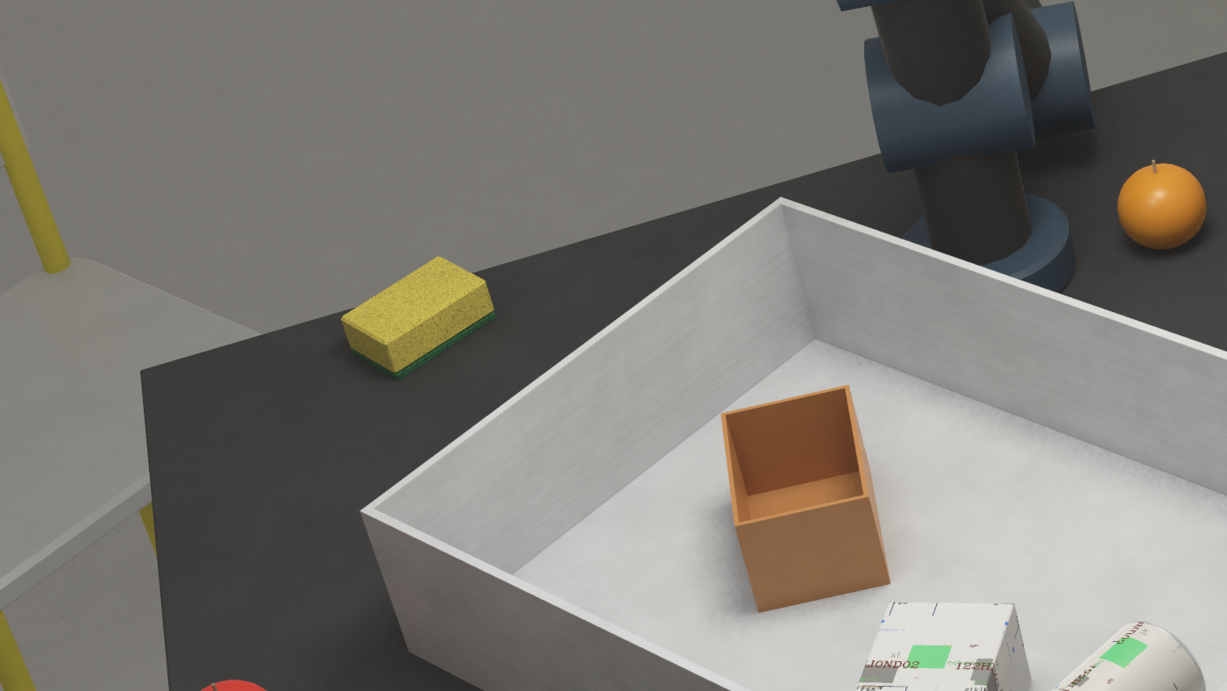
[request] Which of the two, the surface at (417, 260) or the sponge seen at (418, 317), is further from the camera? Return JSON.
[reply] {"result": "surface at (417, 260)"}
[request] Let me know the depth of the surface at (1170, 555). Report lengths in feet. Return JSON.
[reply] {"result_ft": 7.7}
[request] What depth would a depth sensor at the camera report for the bin seen at (798, 475) in feet? Return JSON.
[reply] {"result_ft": 8.2}
[request] Is the camera more than 11ft away from the surface at (661, 288)? Return JSON.
[reply] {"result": false}
